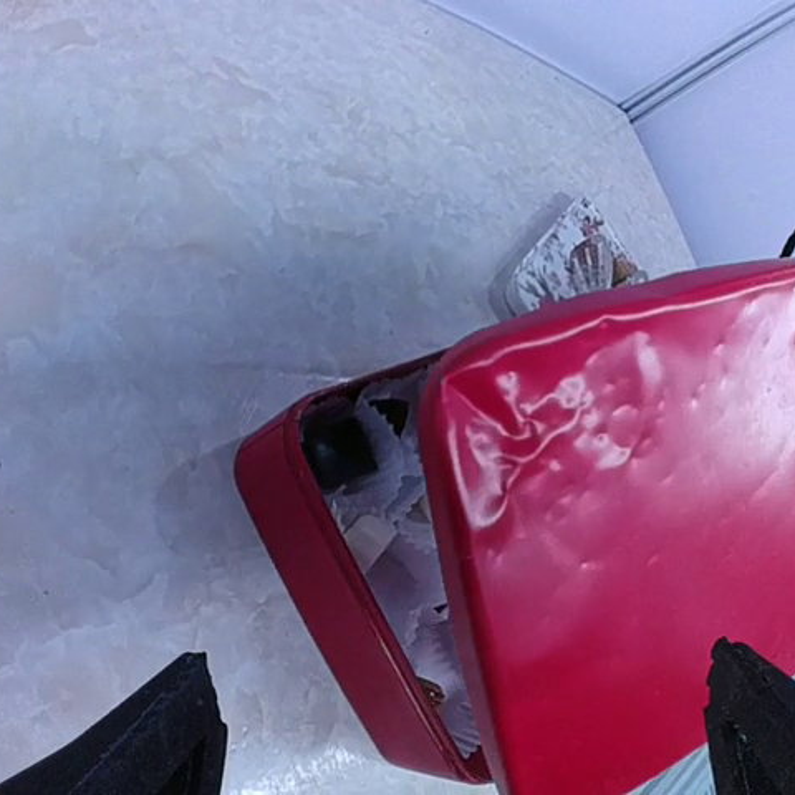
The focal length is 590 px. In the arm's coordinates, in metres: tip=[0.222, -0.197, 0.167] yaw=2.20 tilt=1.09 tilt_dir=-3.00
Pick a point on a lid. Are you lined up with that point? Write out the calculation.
Lid: at (631, 448)
Spot straight below the gripper: (193, 661)
Error right in the image ≈ 0.055 m
Error up in the image ≈ 0.057 m
Image right, in the arm's axes = (cos(yaw), sin(yaw)) = (cos(2.20), sin(2.20)) = (-0.589, 0.808)
Image up, in the arm's axes = (-sin(yaw), cos(yaw)) = (-0.808, -0.589)
Move = error right · image right + error up · image up = 0.055 · (-0.589, 0.808) + 0.057 · (-0.808, -0.589) = (-0.078, 0.011) m
Target = tip + move = (0.222, -0.197) + (-0.078, 0.011) = (0.144, -0.186) m
Length of the move = √((-0.078)² + 0.011²) = 0.079 m
Lined up (within 0.02 m)? 0.079 ≥ 0.02, so no
